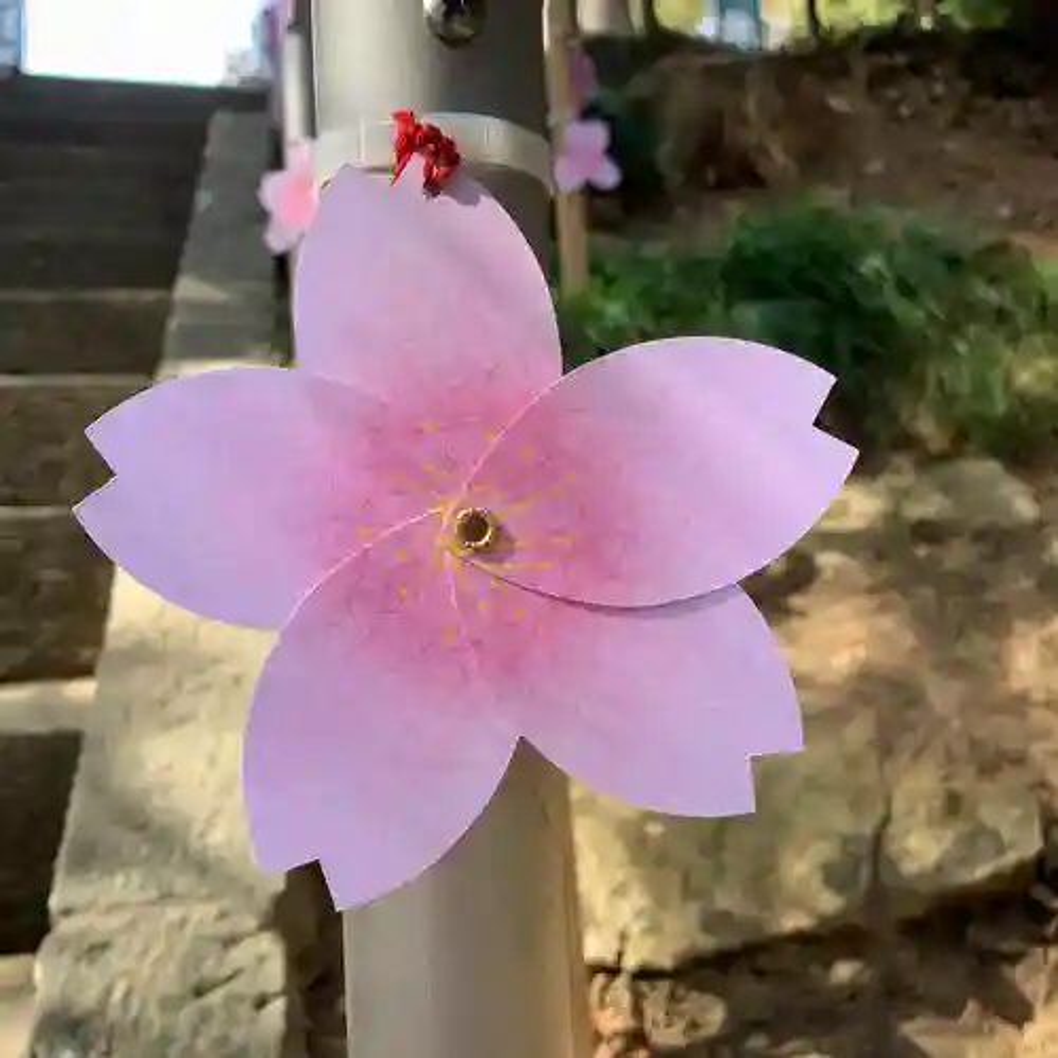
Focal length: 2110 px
distance from camera to the red cord: 47.3 cm
sensor-to-spot at <815, 775> distance: 67.9 cm
sensor-to-spot at <648, 475> distance: 46.9 cm
the flower petal at pixel <659, 475> depth estimate: 46.8 cm
the large pink flower cutout at pixel <470, 538> to the red cord at pixel <424, 149> dist: 8.8 cm
real distance the spot at <728, 714> to the flower petal at pixel <659, 475>: 5.5 cm
